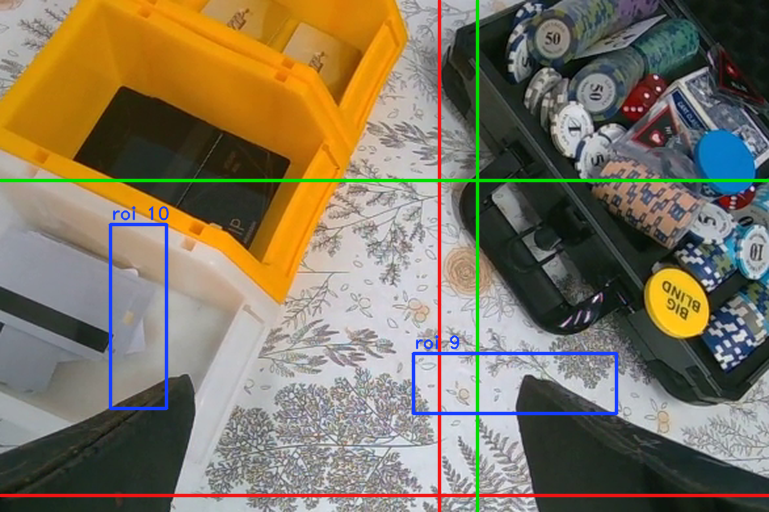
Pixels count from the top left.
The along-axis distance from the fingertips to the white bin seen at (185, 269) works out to 14.9 centimetres.
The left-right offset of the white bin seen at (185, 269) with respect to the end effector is 10.3 centimetres to the left.
